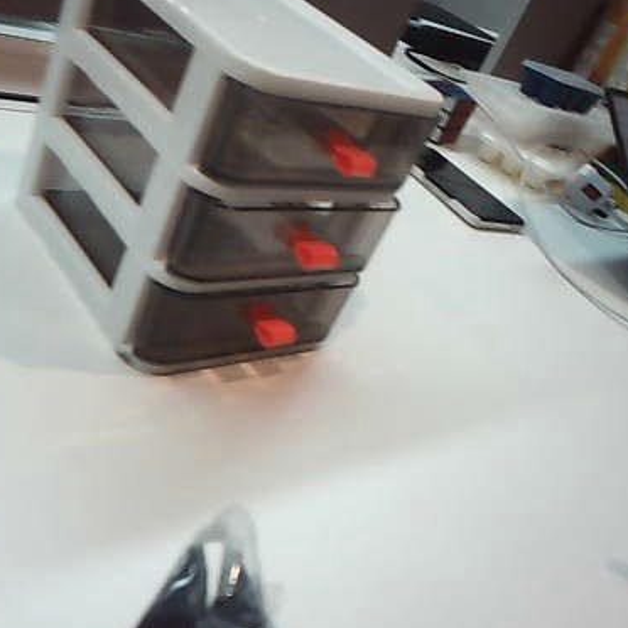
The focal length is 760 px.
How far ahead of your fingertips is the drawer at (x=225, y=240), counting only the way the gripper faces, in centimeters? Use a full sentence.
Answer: The approach depth from the fingertips to the drawer at (x=225, y=240) is about 24.3 cm.
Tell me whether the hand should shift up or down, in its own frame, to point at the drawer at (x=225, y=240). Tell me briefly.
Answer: Shift down.
